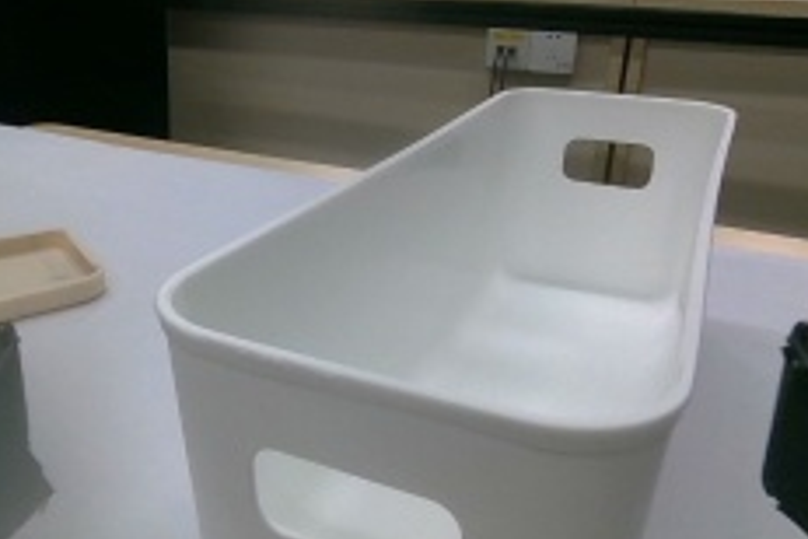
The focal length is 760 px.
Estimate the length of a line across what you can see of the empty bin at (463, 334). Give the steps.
Real span ≈ 9.0 cm
Opposite edges: (180, 402), (683, 402)
Span in pixels = 683 − 180 = 503 px
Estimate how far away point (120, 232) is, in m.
0.449
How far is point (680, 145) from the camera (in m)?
0.334
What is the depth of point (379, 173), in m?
0.230
